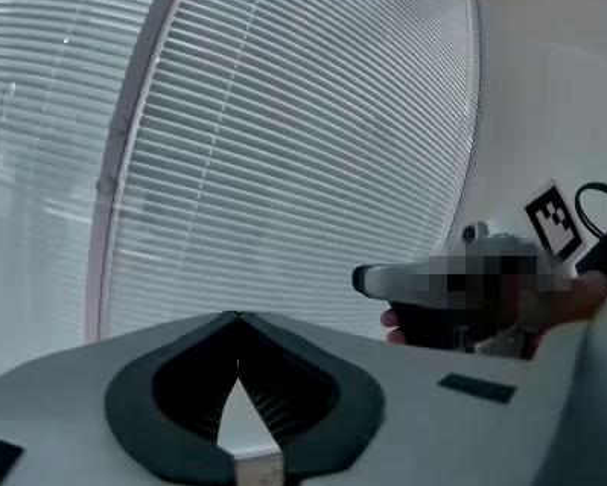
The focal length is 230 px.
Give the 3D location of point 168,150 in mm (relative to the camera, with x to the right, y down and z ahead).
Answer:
(-255, -176, 362)

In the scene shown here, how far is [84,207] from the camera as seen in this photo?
11.69 inches

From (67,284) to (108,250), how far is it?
12.4 centimetres

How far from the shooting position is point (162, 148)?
1.165 feet

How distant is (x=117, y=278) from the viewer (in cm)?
38.4

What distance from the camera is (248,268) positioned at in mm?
539

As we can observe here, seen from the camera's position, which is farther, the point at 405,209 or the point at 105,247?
the point at 405,209

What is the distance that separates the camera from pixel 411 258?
2.879 feet

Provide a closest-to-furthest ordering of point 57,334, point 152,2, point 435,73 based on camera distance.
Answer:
point 152,2, point 57,334, point 435,73

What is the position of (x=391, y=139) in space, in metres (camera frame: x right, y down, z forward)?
(0.270, -0.288, 0.639)

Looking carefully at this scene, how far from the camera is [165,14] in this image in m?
0.239

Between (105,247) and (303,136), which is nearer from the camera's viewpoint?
(105,247)

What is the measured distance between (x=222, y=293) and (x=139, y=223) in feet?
0.832

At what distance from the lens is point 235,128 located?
1.364 ft

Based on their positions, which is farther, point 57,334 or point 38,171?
point 57,334

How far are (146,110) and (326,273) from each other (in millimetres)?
599

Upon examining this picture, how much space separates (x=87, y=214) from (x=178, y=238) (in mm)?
191

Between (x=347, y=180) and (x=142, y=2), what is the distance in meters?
0.620

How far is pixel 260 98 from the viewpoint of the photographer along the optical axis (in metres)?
0.419

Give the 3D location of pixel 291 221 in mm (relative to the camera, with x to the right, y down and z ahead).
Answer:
(-28, -50, 554)

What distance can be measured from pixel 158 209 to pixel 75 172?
18.3 cm

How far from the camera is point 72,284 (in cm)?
32.0

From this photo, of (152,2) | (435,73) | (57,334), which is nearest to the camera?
(152,2)
